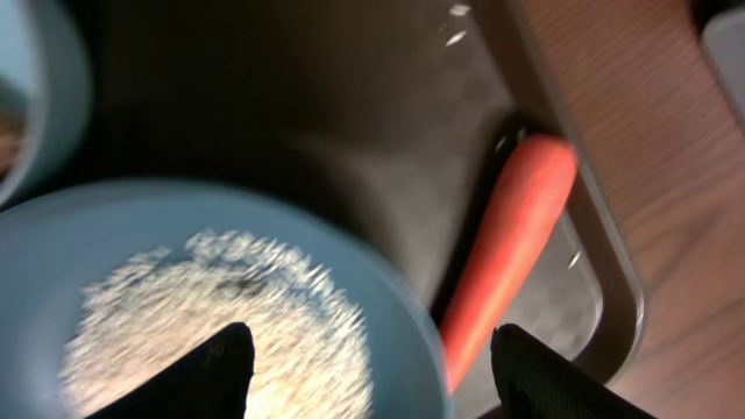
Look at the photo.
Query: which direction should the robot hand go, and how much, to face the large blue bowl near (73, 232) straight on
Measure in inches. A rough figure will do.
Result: Adjust 4in left and 0in up.
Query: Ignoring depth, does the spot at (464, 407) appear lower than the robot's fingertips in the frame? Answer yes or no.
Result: Yes.
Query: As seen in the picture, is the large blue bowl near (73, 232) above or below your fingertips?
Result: The large blue bowl near (73, 232) appears above the fingertips in the picture.
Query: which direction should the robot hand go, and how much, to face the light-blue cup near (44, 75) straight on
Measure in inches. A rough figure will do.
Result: Adjust 4in left and 2in up.
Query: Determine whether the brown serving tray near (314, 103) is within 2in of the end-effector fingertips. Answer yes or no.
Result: no
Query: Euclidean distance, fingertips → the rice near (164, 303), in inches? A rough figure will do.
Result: It's 5in.
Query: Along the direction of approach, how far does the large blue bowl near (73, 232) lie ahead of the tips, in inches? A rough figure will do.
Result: Estimated 2in.
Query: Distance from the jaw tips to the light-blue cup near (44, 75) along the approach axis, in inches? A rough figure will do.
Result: Something like 2in.
